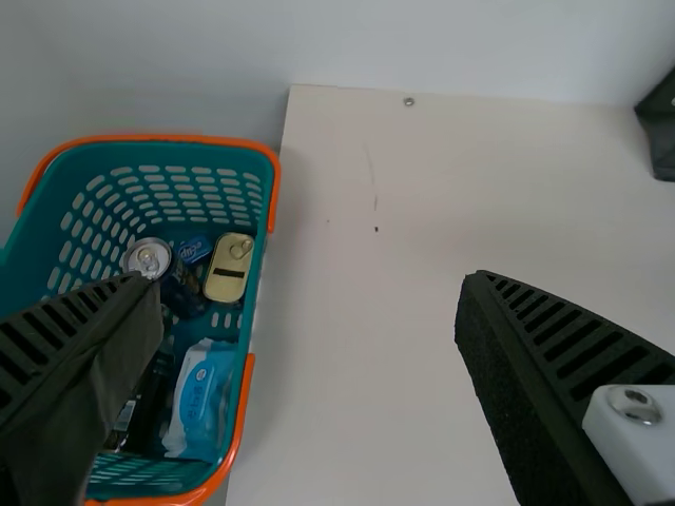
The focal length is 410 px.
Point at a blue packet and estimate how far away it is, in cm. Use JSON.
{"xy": [195, 249], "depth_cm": 60.0}
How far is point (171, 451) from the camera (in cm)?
48.1
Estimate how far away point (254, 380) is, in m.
0.415
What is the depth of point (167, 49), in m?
0.534
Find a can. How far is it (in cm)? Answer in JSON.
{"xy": [181, 293], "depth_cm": 50.6}
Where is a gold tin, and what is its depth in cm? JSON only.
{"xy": [230, 267], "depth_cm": 56.3}
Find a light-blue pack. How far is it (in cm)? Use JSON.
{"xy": [201, 403], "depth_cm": 47.1}
